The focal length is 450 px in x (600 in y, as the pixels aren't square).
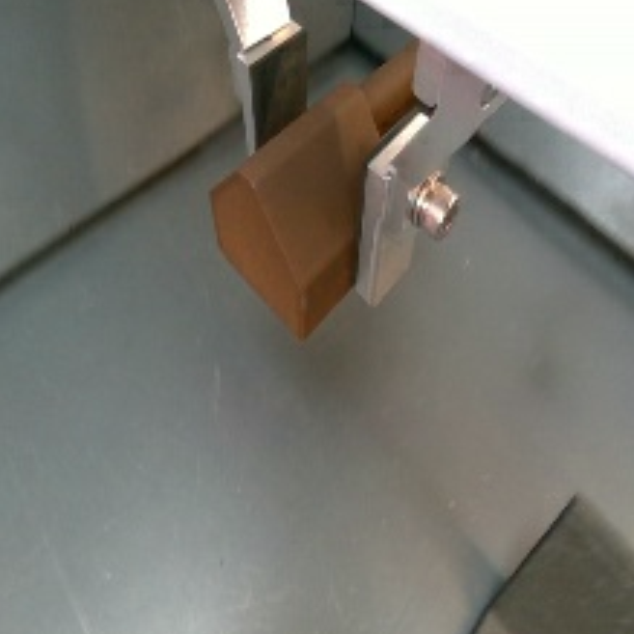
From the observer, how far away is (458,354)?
0.201 metres

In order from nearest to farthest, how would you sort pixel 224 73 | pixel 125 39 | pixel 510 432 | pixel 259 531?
pixel 259 531 < pixel 510 432 < pixel 125 39 < pixel 224 73

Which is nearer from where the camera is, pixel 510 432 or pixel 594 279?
pixel 510 432

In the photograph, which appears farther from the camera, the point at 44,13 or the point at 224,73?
the point at 224,73

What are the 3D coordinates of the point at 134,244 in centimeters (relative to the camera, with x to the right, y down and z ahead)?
(-8.9, -2.6, 21.6)

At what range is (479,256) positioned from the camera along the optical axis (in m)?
0.226

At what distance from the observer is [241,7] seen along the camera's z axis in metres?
0.120

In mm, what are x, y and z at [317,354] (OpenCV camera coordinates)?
(0, 12, 197)

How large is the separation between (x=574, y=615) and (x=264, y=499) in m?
0.104

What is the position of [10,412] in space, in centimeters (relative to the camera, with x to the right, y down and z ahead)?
(-12.3, 2.9, 17.7)

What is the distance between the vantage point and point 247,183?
0.116 meters

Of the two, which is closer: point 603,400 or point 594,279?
point 603,400

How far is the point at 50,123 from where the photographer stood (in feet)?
0.653

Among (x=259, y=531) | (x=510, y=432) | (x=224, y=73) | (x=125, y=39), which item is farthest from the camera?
(x=224, y=73)

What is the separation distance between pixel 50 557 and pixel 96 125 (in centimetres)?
14.3

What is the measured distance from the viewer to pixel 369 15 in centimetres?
28.2

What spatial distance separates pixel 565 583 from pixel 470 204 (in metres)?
0.147

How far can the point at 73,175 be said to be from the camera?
0.677ft

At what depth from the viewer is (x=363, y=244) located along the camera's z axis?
4.82 inches

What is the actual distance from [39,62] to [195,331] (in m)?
0.114

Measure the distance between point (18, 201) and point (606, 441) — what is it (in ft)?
0.864

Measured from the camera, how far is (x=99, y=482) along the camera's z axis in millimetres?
168

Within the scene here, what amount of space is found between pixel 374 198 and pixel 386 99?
1.44 inches
